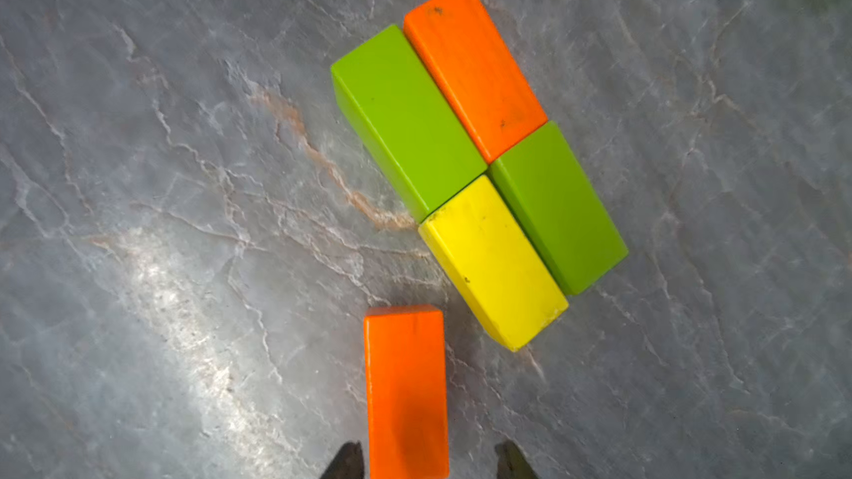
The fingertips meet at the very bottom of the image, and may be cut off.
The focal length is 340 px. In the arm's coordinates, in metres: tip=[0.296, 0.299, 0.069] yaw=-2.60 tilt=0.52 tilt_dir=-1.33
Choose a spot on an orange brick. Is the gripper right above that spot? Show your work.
Orange brick: pixel (406, 397)
Going straight down, the gripper lands at: (411, 424)
Gap right in the image ≈ -0.002 m
Gap up in the image ≈ 0.010 m
Image right, in the arm's axes = (cos(yaw), sin(yaw)) = (cos(-2.60), sin(-2.60)) = (-0.857, -0.516)
Image up, in the arm's axes = (-sin(yaw), cos(yaw)) = (0.516, -0.857)
Move = gap right * image right + gap up * image up = -0.002 * (-0.857, -0.516) + 0.010 * (0.516, -0.857) = (0.007, -0.008) m
Goal = tip + move = (0.296, 0.299) + (0.007, -0.008) = (0.303, 0.291) m
Distance to move = sqrt(0.007^2 + (-0.008)^2) = 0.011 m
Lined up (within 0.02 m)? 0.011 < 0.02, so yes
